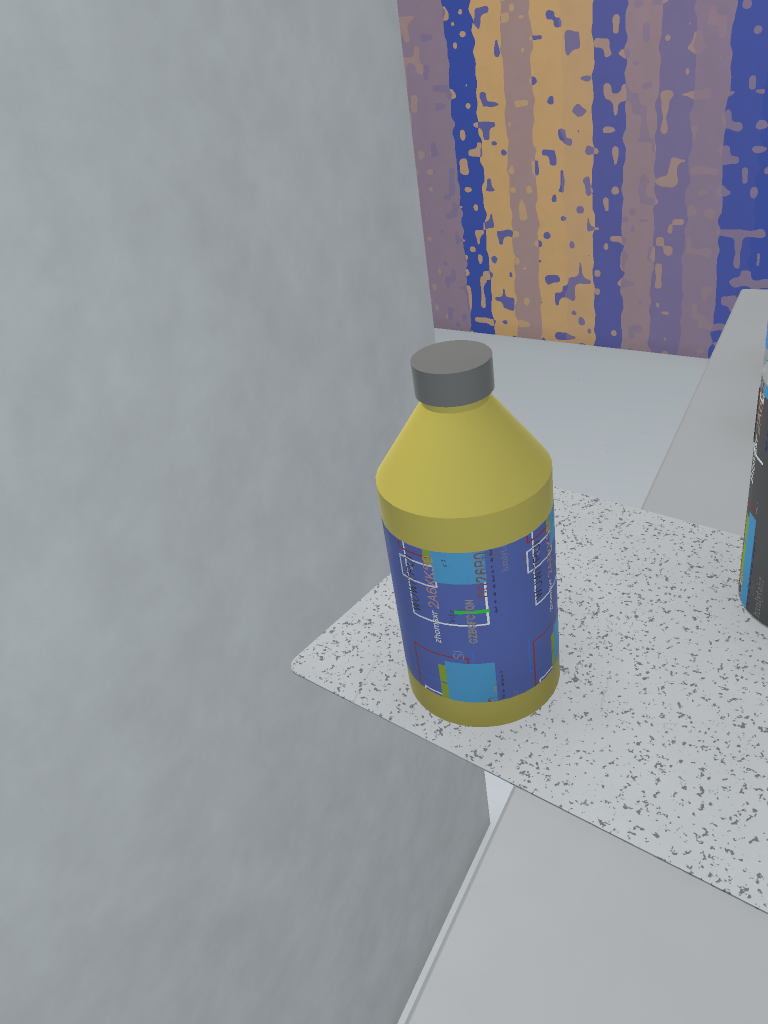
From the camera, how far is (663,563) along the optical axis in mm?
440

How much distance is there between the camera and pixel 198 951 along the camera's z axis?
2.308 ft

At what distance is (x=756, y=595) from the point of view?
384 millimetres

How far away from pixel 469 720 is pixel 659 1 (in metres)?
2.46

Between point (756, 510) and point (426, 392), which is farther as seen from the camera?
point (756, 510)

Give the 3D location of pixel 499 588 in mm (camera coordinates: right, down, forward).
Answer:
(44, 29, 325)

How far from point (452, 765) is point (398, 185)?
0.76m

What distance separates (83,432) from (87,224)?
0.397ft

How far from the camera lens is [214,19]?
1.829 ft

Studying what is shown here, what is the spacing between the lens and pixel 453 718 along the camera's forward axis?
36.8 centimetres

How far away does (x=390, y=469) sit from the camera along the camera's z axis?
32.6 cm

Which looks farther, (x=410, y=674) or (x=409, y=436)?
(x=410, y=674)

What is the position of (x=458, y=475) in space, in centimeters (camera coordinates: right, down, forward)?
(2.7, -1.3, 30.7)

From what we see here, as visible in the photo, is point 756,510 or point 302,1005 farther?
point 302,1005

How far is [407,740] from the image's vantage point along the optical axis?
1025mm

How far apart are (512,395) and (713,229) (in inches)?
29.20

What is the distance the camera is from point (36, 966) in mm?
546
